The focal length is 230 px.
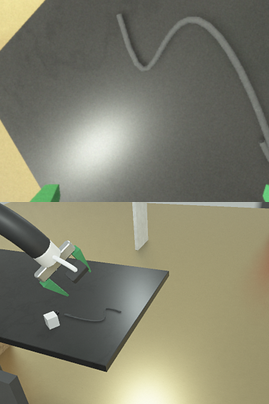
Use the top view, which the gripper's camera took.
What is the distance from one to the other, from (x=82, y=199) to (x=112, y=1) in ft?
1.14

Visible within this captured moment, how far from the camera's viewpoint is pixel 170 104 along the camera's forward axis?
0.860 feet

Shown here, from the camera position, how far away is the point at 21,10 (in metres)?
1.52

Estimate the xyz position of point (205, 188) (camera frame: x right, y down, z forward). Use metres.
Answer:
(0.084, 0.104, 0.281)

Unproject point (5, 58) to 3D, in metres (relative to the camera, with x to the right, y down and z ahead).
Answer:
(-0.218, -0.071, 0.388)

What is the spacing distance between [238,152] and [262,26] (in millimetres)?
123

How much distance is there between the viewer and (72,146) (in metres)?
0.39

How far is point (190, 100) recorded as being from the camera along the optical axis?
24.8cm

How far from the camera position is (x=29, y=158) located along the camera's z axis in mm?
475

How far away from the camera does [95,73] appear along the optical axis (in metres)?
0.30

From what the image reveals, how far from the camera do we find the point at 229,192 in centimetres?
26.7

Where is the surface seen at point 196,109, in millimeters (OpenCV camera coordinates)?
(65, 9, 249)

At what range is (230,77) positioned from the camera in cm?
22.0

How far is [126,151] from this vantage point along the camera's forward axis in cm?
32.5
